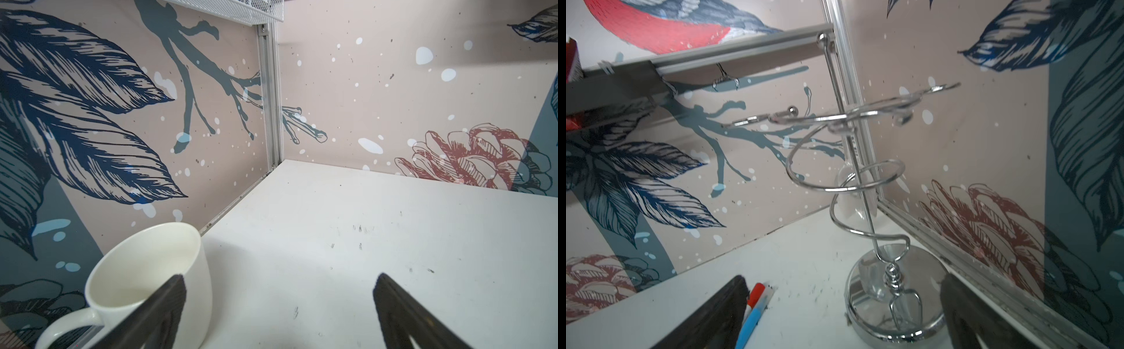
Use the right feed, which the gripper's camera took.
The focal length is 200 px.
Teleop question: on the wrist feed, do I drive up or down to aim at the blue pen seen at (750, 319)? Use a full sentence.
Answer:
For the fingers to point right at the blue pen seen at (750, 319), the wrist-cam view says move down.
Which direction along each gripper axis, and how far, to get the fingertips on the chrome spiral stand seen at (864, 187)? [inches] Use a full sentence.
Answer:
My fingers reach the chrome spiral stand seen at (864, 187) once I move 0.7 inches right, 0.1 inches up and 3.3 inches forward.
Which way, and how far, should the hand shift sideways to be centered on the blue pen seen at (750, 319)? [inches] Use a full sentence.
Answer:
The left-right offset of the blue pen seen at (750, 319) with respect to the end effector is 5.4 inches left.
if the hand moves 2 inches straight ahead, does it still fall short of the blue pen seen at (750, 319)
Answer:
yes
